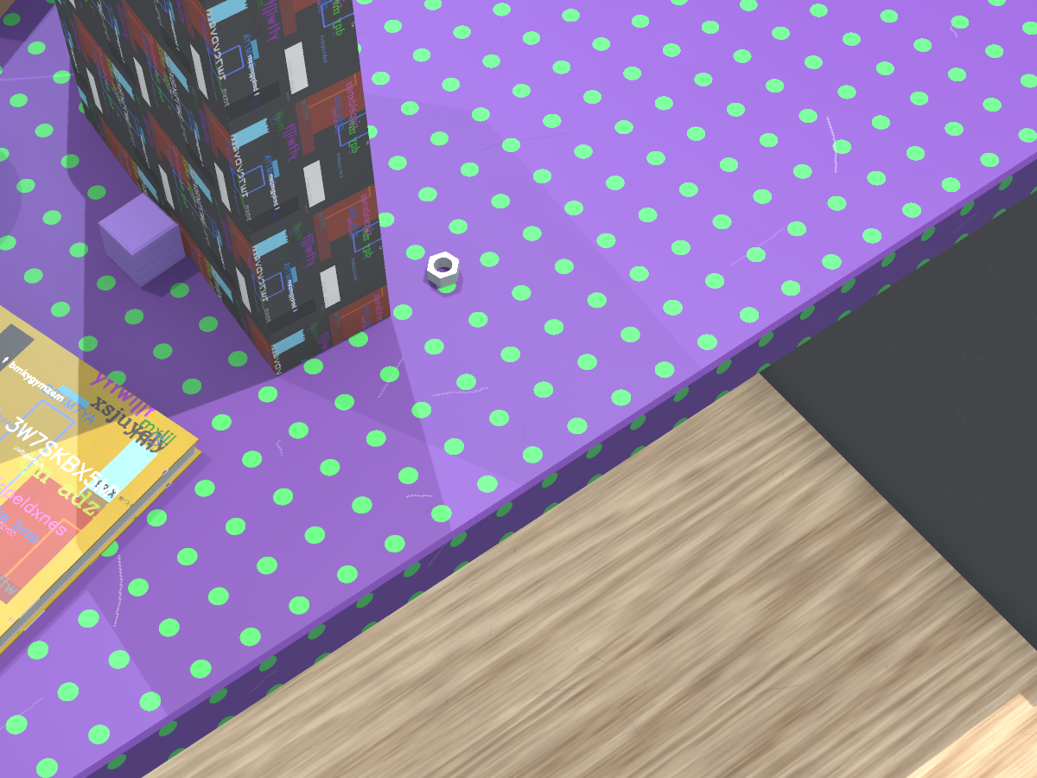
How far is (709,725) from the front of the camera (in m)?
1.672

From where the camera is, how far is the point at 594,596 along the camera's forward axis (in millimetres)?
1733

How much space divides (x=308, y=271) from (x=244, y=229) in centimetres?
4.5

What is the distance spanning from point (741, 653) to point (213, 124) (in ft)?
2.878

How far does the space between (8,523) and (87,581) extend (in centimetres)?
4.0

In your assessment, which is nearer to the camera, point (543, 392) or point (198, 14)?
point (198, 14)

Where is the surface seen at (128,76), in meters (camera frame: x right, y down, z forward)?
(-0.161, -0.129, 1.003)

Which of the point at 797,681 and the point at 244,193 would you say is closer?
the point at 244,193

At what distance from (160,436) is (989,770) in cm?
82.9

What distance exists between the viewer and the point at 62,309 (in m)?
1.056

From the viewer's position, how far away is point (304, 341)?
3.363 feet

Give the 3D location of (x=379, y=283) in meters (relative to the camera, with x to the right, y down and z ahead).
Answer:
(-0.058, -0.044, 1.027)

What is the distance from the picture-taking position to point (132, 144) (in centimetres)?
105.9

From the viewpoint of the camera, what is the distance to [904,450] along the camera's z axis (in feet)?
5.595

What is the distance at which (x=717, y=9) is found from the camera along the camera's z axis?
1146 millimetres

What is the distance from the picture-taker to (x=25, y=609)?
37.76 inches

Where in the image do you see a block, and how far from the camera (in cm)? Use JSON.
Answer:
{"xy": [142, 239], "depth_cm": 104.5}

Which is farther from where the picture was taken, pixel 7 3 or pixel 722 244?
pixel 7 3
